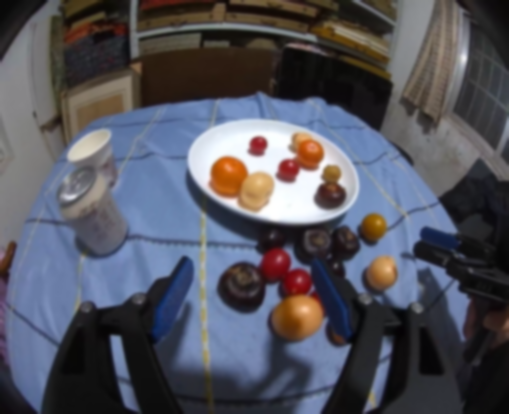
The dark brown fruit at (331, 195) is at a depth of 237 millimetres.
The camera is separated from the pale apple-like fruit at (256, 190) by 214 millimetres.
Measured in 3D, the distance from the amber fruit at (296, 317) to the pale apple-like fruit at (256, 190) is 135 millimetres.
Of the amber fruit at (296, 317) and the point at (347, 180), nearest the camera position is the amber fruit at (296, 317).
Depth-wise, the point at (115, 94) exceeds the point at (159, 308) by 756 millimetres.
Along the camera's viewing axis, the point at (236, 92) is 1088 millimetres out.
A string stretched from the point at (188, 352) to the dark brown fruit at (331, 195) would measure 238 millimetres.
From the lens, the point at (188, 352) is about 134 millimetres away.
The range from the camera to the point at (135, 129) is 377 millimetres.
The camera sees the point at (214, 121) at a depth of 413 millimetres.
